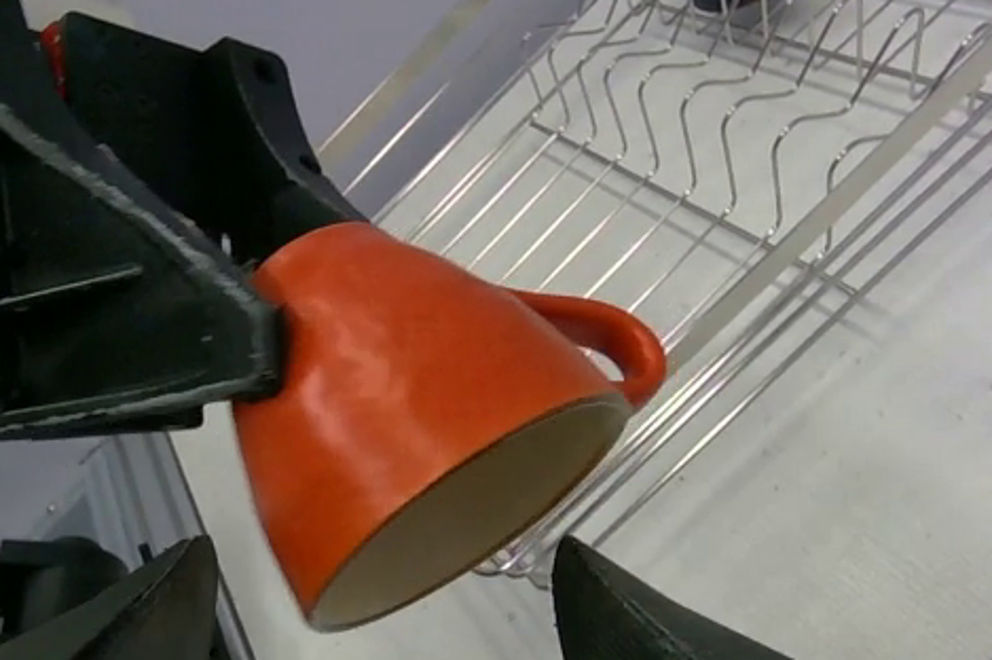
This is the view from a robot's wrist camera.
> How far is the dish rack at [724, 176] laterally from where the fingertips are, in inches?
7.5 inches right.
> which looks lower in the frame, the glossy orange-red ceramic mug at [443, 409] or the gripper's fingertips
The gripper's fingertips.
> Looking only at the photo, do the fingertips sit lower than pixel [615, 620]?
Nope.
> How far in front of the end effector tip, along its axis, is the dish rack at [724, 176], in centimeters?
33.1 centimeters.
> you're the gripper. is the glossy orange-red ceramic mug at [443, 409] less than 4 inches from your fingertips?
Yep.
